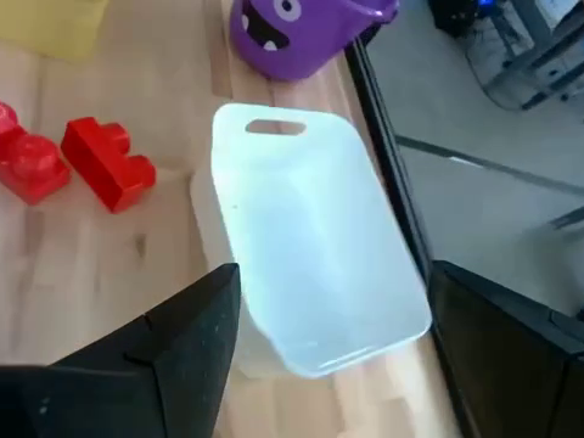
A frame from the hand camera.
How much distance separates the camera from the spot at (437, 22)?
about 3210 millimeters
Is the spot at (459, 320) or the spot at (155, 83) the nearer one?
the spot at (459, 320)
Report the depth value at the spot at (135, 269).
about 286 millimeters
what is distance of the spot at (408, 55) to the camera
about 2693 millimeters
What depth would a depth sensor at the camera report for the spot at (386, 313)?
about 322 millimeters
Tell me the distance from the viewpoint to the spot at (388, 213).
about 326 millimeters
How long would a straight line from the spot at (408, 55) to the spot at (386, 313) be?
about 2759 millimeters
